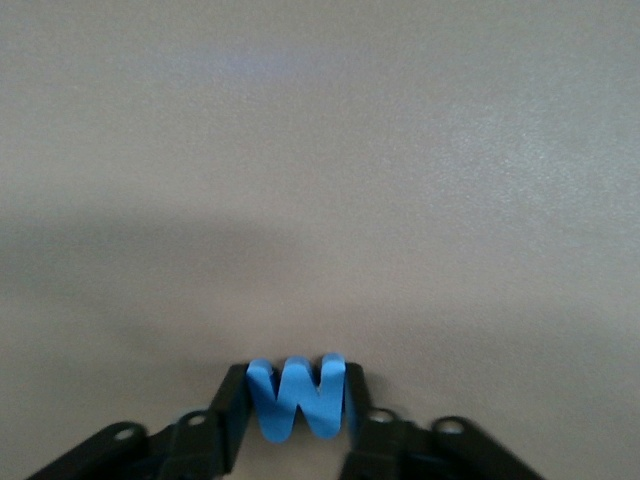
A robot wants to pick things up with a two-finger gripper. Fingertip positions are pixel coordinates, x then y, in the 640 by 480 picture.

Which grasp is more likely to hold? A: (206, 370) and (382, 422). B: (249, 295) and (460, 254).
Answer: A

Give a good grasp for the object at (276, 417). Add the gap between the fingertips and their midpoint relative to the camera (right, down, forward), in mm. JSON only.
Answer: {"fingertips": [[233, 397], [371, 389]], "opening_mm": 56, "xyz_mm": [-8, 61, 155]}

